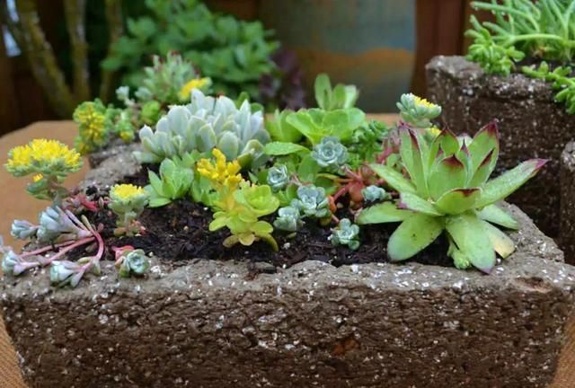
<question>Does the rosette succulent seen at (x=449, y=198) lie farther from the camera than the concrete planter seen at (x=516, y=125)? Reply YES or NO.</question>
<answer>NO.</answer>
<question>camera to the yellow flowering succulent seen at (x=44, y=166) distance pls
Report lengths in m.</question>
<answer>0.544 metres.</answer>
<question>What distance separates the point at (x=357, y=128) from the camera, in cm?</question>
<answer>63.1 centimetres.</answer>
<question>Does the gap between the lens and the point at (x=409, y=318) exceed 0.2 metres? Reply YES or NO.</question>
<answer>YES.</answer>
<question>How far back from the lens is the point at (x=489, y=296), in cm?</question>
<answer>52.6 centimetres.</answer>
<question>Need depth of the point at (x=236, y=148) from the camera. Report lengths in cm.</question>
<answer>61.7 centimetres.</answer>
